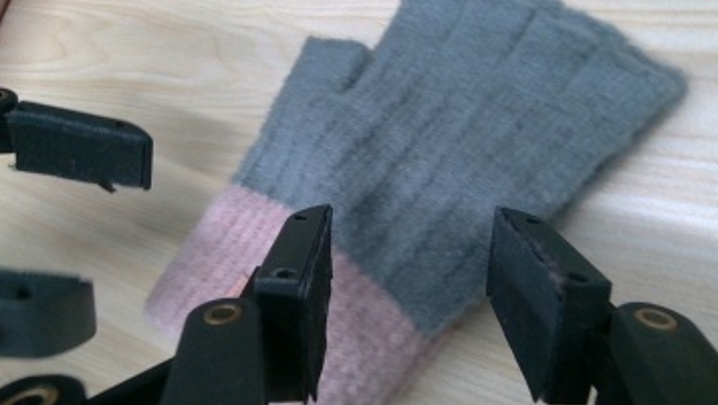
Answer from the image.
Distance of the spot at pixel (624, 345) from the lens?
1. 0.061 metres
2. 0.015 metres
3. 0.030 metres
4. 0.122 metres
1. 0.061 metres
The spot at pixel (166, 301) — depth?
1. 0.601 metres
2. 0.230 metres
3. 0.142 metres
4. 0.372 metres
3. 0.142 metres
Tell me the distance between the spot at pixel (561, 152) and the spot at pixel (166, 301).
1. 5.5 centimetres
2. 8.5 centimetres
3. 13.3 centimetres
3. 13.3 centimetres
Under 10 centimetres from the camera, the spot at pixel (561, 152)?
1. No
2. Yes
1. No
